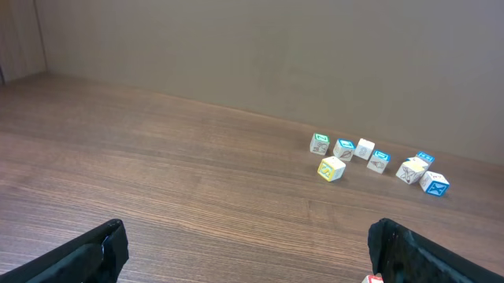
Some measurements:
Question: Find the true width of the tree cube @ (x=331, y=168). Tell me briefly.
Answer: For the tree cube @ (x=331, y=168), the width is 4.0 cm.

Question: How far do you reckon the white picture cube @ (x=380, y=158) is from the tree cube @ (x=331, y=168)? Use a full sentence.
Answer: The estimated distance from the tree cube @ (x=331, y=168) to the white picture cube @ (x=380, y=158) is 12.5 cm.

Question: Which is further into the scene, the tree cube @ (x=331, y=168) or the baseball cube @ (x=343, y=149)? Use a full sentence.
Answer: Looking at the tree cube @ (x=331, y=168) and the baseball cube @ (x=343, y=149), the one further back is the baseball cube.

